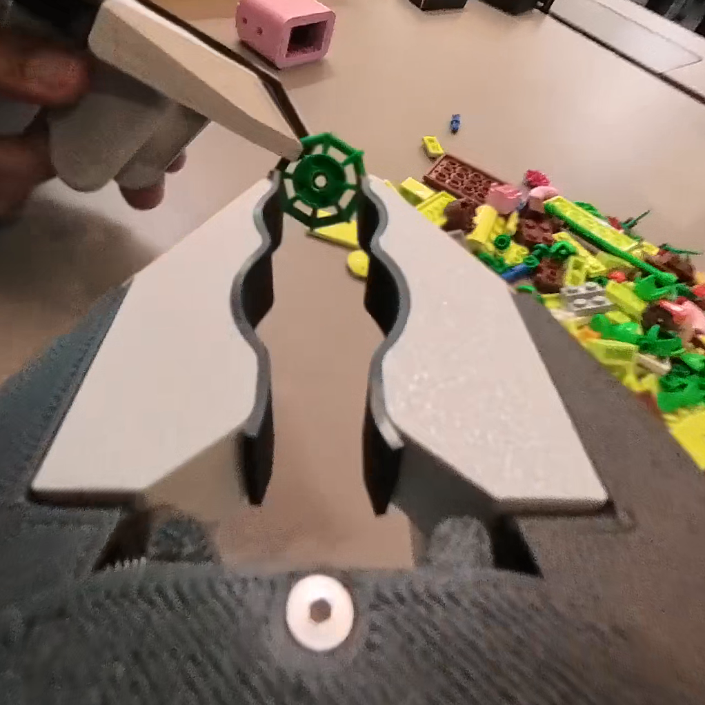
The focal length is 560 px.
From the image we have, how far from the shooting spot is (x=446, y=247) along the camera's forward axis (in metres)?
0.104

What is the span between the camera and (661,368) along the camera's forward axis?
238 millimetres

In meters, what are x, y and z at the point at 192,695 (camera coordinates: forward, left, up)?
(0.052, 0.013, -0.026)

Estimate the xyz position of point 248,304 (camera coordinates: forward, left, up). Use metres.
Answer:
(0.098, 0.019, 0.010)

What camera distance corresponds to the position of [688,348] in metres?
0.252

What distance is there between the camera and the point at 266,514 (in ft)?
0.599

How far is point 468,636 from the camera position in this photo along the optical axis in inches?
2.20

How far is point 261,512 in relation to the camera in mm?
182

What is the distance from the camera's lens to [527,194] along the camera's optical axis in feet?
1.023

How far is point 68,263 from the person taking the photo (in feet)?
0.695

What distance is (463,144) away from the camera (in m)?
0.329

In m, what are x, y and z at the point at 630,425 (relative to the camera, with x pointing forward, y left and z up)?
(0.078, -0.036, -0.008)
